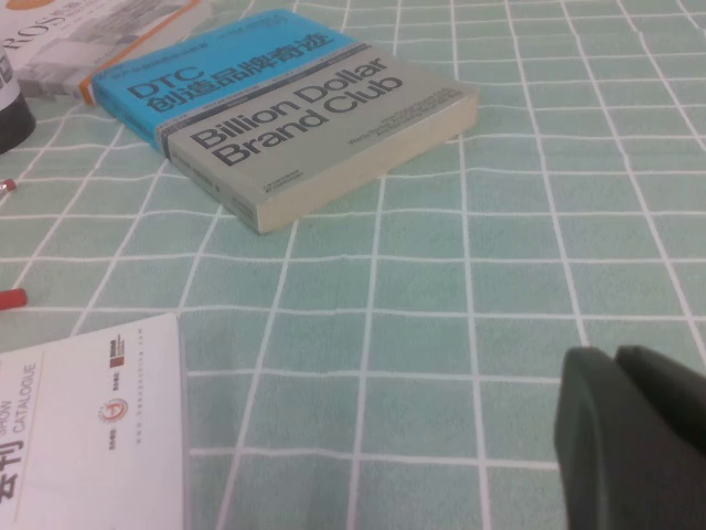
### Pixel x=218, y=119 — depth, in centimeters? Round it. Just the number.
46

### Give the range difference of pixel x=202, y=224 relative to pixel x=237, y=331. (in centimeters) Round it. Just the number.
7

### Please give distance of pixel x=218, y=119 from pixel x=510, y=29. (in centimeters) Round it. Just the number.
29

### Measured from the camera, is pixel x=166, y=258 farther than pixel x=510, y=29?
no

